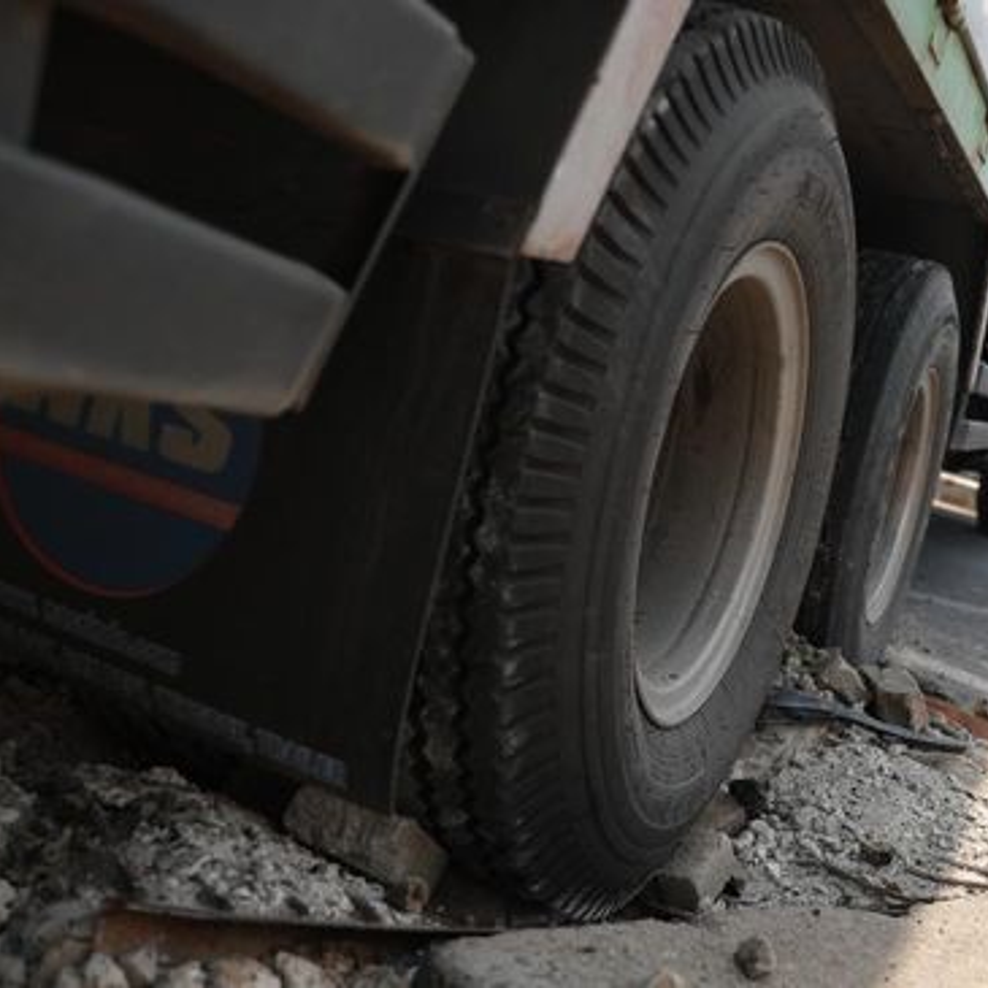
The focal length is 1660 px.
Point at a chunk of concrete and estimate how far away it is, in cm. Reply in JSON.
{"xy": [369, 843], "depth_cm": 172.8}
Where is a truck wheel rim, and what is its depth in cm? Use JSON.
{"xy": [721, 485], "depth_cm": 213.2}
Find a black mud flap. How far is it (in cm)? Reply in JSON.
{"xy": [198, 531], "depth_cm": 156.4}
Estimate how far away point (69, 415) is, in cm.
157.2
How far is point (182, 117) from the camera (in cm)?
117.1
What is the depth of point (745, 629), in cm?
217.9
